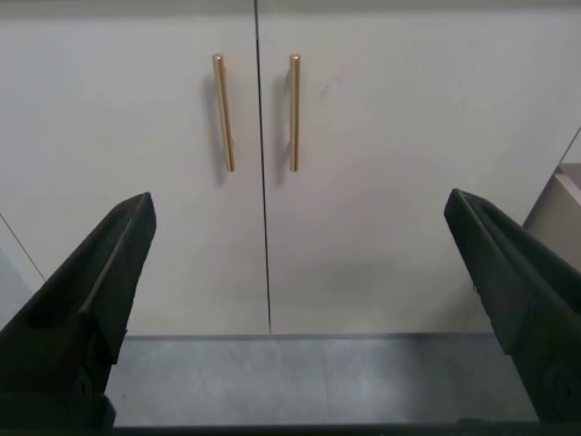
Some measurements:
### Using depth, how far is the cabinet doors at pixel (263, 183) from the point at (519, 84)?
0.332 metres

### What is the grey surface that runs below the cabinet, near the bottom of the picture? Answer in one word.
Floor

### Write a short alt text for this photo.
Two pale cabinet doors with slim gold handles, seen between the dark fingers of a gripper.

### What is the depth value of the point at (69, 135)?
0.479 metres

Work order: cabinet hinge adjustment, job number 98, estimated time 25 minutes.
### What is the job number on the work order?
Job number 98

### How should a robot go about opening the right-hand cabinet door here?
Grip its upright bar handle firmly and pull gently outward, leaving room for the door to swing.

